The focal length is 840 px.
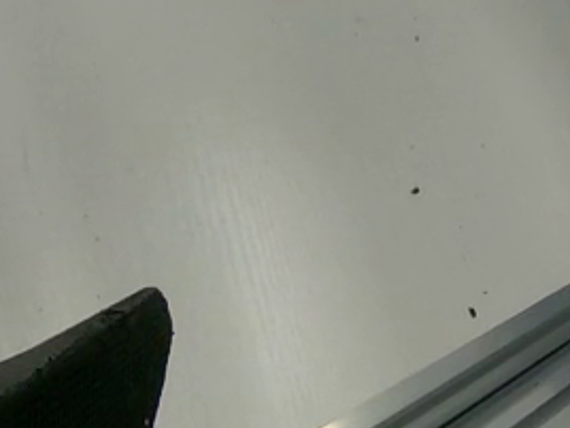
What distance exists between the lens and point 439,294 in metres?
0.404

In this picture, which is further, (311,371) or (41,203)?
(311,371)

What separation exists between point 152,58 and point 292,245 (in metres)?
0.094

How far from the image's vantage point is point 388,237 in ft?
1.277

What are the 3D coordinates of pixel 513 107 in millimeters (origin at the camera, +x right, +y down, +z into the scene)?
(129, -60, 457)

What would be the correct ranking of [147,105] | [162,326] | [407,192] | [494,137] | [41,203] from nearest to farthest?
1. [162,326]
2. [41,203]
3. [147,105]
4. [407,192]
5. [494,137]

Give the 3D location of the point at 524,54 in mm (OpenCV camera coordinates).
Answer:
(139, -93, 469)

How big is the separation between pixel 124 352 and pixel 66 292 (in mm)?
174

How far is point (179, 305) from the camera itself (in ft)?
1.058

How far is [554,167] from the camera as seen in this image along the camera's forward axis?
0.473 meters

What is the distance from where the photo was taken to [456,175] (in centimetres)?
42.2

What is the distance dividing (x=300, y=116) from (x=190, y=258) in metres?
0.084

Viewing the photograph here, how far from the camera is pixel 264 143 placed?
0.354m

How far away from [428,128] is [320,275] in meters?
0.103

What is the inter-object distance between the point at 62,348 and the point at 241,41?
0.832ft

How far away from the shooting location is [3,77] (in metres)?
0.295

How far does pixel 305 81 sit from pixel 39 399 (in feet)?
0.920

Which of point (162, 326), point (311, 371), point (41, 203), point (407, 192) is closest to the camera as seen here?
point (162, 326)

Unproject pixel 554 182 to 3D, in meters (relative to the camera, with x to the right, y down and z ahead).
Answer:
(0.157, -0.018, 0.471)

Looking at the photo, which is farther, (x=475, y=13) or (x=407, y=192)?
(x=475, y=13)

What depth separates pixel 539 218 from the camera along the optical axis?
18.04 inches

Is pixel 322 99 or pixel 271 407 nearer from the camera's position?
pixel 271 407

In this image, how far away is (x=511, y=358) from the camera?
1.418 feet
